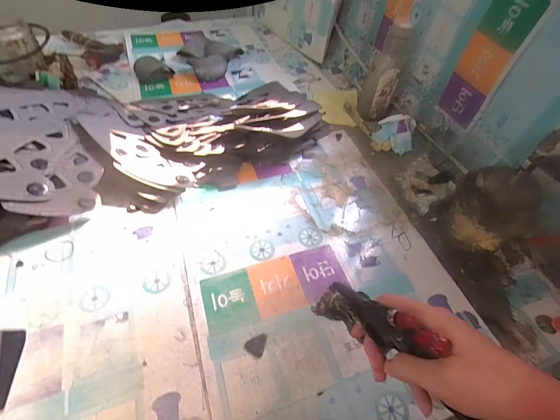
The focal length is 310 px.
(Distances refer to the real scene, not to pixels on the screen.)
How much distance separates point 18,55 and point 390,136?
2.790ft

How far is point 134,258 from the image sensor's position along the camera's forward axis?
0.482 m

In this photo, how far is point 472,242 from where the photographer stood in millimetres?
487

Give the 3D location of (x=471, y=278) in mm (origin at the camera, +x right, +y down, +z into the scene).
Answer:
(303, 109, 490)

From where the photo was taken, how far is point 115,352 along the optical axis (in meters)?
0.399

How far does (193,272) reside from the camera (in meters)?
0.473

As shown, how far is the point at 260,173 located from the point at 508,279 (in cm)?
46.1

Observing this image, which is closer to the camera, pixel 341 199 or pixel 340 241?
pixel 340 241

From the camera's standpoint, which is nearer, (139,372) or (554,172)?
(139,372)

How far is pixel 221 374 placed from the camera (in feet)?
1.276

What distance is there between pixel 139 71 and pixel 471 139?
0.779m

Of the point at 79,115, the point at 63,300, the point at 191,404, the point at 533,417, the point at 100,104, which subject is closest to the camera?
the point at 533,417

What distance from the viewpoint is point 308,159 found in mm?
646

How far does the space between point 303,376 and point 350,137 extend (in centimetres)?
50.6

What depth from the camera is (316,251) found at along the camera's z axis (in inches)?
19.95

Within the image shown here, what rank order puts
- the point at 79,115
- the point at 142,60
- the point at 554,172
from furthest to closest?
the point at 142,60, the point at 79,115, the point at 554,172

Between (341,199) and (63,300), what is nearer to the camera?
(63,300)

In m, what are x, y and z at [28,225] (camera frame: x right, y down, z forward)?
(-0.413, 0.025, 0.508)

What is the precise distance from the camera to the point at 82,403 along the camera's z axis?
0.363 meters

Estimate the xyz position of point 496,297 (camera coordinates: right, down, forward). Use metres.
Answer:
(0.335, 0.136, 0.479)

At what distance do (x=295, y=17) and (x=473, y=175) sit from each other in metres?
0.749

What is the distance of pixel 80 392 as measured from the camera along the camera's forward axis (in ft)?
1.214

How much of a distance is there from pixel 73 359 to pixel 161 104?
1.680 ft
